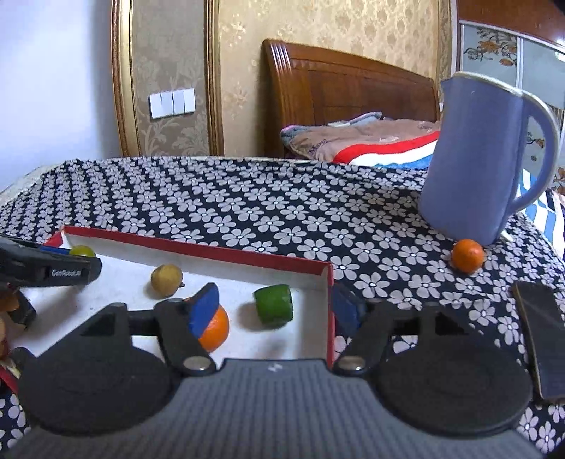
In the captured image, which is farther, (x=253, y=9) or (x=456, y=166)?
(x=253, y=9)

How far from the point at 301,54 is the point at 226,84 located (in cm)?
39.5

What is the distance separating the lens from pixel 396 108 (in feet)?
4.985

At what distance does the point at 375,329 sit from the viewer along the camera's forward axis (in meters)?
0.072

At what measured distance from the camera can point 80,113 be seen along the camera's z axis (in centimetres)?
72.5

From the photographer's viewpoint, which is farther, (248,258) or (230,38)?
(230,38)

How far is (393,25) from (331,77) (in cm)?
90.5

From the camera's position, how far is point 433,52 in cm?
171.6

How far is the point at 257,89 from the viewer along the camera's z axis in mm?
1072

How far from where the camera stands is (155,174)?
475 mm

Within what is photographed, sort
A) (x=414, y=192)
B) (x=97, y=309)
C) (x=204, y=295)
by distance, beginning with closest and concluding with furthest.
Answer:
(x=204, y=295) < (x=97, y=309) < (x=414, y=192)

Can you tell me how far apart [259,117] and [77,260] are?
111.4cm

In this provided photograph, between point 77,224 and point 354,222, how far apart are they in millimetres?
415

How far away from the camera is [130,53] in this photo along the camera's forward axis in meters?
0.667

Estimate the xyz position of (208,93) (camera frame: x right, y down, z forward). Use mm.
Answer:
(-257, -514, 921)

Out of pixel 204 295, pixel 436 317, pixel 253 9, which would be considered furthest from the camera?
pixel 253 9

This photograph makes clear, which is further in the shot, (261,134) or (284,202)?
(261,134)

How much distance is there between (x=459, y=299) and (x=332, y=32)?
1459 millimetres

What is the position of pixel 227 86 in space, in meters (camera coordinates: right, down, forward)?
(-0.198, -0.577, 0.985)

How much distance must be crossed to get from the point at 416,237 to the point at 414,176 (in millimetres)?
233

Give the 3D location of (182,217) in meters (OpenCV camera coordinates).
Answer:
(-0.126, -0.010, 0.347)

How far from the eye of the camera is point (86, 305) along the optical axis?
204mm

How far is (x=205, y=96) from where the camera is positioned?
924 millimetres
